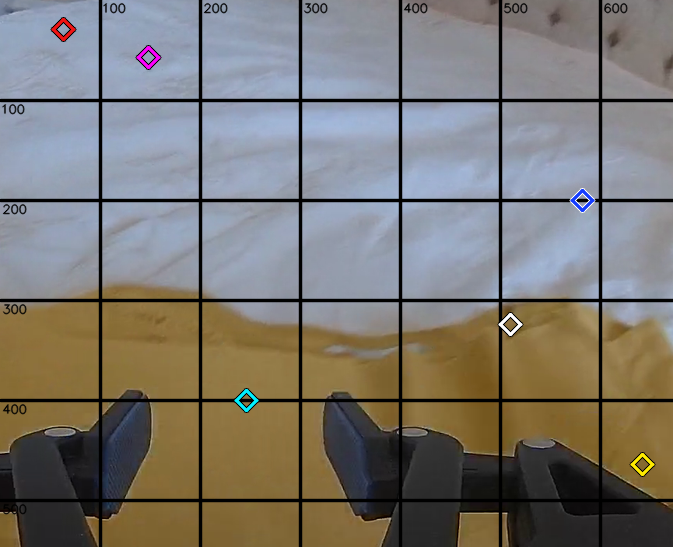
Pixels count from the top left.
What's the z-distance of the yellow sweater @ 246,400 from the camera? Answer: The camera is separated from the yellow sweater @ 246,400 by 0.255 m.
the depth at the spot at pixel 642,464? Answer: The camera is separated from the spot at pixel 642,464 by 0.273 m.
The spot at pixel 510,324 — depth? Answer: The spot at pixel 510,324 is at a depth of 0.361 m.
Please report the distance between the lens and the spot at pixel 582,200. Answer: As far as I can tell, the spot at pixel 582,200 is 0.572 m from the camera.
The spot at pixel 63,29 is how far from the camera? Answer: Along the camera's viewing axis, the spot at pixel 63,29 is 0.626 m out.
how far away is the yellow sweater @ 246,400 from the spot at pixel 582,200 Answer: The distance from the spot at pixel 582,200 to the yellow sweater @ 246,400 is 0.458 m.
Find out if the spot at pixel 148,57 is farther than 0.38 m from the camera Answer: Yes.
